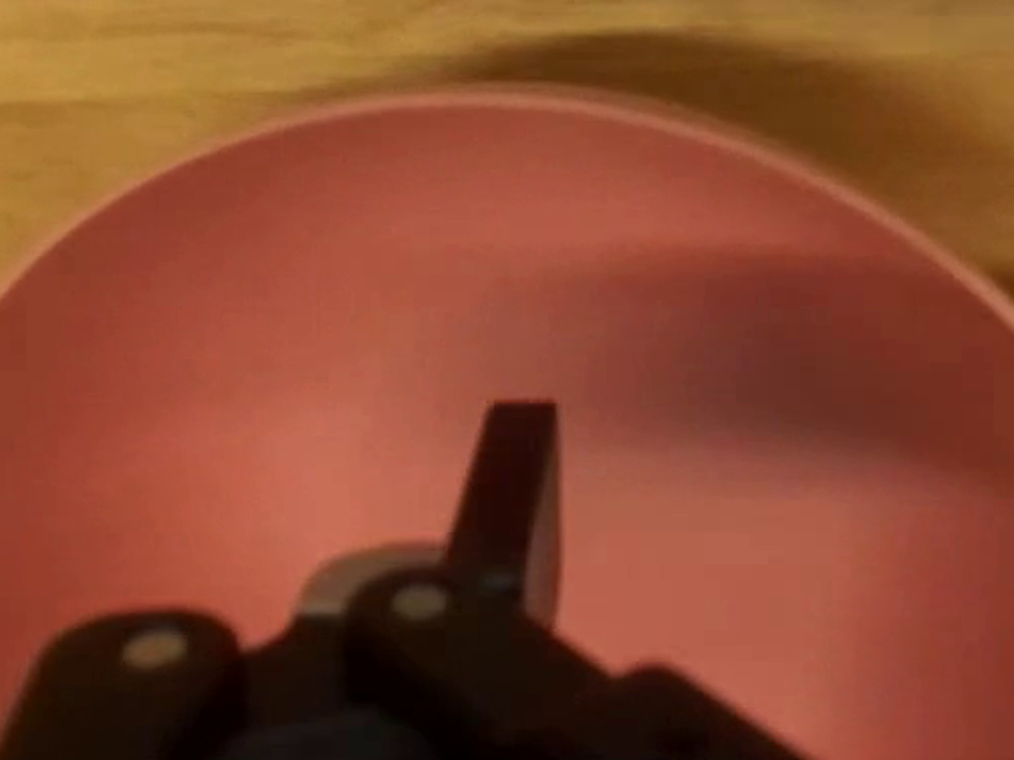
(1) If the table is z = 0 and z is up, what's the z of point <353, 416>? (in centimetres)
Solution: Around 0.0 cm
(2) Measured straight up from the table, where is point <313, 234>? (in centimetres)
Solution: Around 1.5 cm
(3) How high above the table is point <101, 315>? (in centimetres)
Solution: Around 3.1 cm
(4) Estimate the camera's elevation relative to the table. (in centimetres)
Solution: Around 22.1 cm
